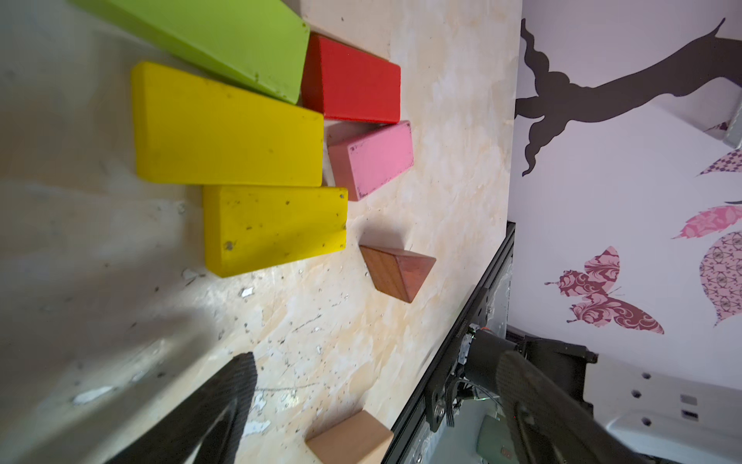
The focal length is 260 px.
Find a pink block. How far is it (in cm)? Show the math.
Position in the image: (372, 159)
Edges: (366, 134), (383, 184)
Size in pixels = sqrt((383 - 366)^2 + (184 - 134)^2) = 53 px
Physical size ≈ 2.9 cm
Depth = focal length * physical size / size in pixels = 260 * 2.9 / 53 = 14.2 cm
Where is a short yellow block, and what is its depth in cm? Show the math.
Position in the image: (277, 229)
Edges: (204, 231), (346, 231)
Size in pixels = 346 - 204 = 142 px
Physical size ≈ 6.0 cm
Depth = focal length * physical size / size in pixels = 260 * 6.0 / 142 = 11.0 cm
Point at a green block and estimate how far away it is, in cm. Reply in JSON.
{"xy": [208, 36], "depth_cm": 7.5}
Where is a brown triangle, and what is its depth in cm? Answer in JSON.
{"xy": [397, 273], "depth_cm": 16.0}
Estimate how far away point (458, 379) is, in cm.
31.2
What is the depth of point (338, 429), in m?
0.169
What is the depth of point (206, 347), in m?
0.101
